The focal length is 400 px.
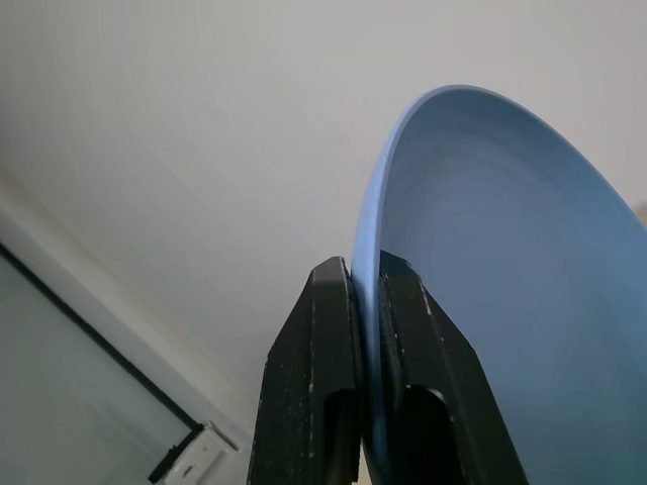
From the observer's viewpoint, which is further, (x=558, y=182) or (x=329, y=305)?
(x=558, y=182)

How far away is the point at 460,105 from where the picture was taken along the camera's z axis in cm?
14.6

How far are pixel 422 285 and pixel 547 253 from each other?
0.441ft

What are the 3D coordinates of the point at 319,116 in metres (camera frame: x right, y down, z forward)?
(0.002, -0.243, 0.761)

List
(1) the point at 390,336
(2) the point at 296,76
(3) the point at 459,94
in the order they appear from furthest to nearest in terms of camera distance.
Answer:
1. (2) the point at 296,76
2. (3) the point at 459,94
3. (1) the point at 390,336

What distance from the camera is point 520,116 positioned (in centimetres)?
16.9

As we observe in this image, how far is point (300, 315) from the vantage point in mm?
71

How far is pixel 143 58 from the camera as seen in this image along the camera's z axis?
32.99 inches

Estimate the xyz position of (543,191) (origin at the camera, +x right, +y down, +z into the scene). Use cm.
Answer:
(10.5, -2.4, 18.5)

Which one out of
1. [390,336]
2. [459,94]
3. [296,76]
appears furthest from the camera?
[296,76]

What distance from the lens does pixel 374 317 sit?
0.072 meters

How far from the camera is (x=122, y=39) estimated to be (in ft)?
2.736

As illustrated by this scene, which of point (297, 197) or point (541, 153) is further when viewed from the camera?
point (297, 197)

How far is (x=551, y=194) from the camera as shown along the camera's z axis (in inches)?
7.34

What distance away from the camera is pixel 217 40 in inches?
30.12

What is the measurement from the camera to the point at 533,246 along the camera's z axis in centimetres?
17.8

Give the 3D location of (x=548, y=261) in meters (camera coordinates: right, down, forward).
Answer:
(0.105, 0.008, 0.180)

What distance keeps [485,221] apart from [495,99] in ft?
0.161

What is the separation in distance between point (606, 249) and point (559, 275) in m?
0.032

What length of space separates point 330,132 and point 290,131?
82mm

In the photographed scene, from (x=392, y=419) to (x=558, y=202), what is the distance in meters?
0.169

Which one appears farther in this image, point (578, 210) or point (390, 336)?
point (578, 210)

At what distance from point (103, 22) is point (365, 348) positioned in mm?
1016
